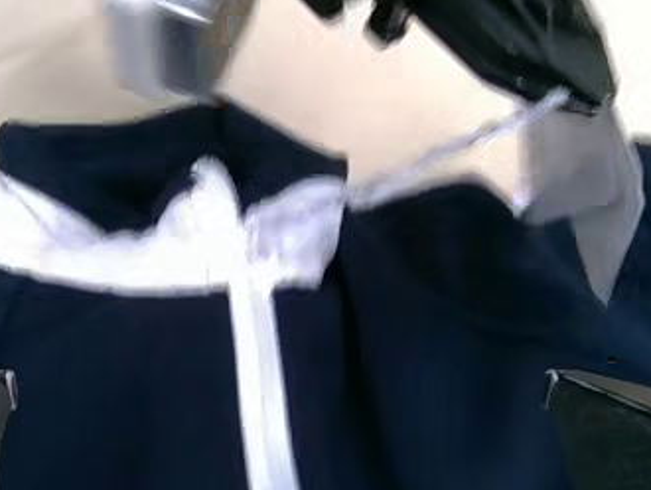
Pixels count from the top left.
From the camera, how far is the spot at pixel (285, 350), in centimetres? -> Looks like 26.4 cm.
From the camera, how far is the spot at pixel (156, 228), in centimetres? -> Looks like 29.0 cm.
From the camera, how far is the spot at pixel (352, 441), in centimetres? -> Looks like 24.4 cm.
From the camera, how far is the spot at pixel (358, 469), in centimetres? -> Looks like 23.7 cm.
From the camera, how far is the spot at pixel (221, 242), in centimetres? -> Looks like 28.7 cm.
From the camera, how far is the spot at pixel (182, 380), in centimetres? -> Looks like 24.6 cm.
